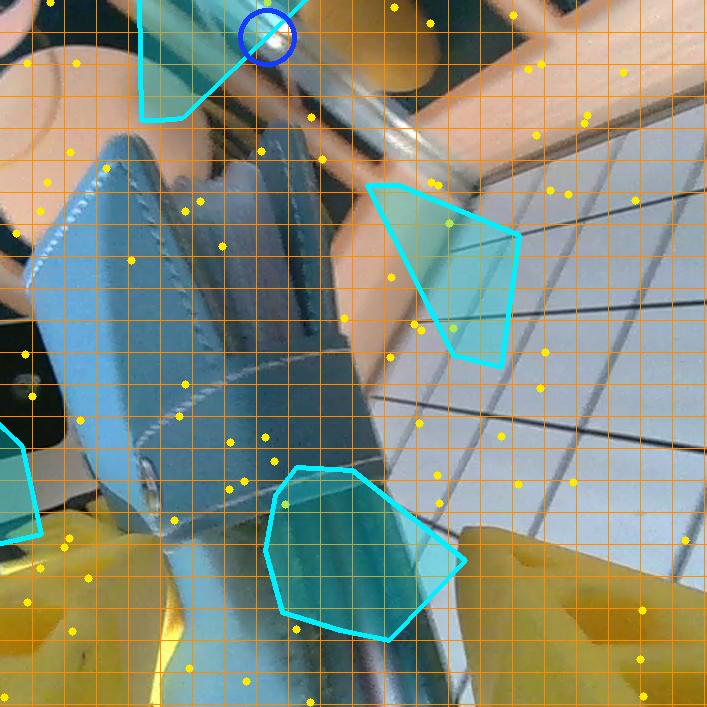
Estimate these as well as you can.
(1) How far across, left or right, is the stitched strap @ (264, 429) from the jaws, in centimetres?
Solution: Left 0.6 cm
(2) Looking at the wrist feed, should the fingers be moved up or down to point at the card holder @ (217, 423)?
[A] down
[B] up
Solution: [B] up
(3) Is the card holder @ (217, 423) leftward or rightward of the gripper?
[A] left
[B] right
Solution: [A] left
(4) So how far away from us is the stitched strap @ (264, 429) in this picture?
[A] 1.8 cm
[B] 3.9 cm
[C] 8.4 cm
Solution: [C] 8.4 cm
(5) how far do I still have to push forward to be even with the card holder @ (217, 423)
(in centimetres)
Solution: 0.5 cm
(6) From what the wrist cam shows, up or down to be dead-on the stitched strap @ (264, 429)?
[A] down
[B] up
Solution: [B] up
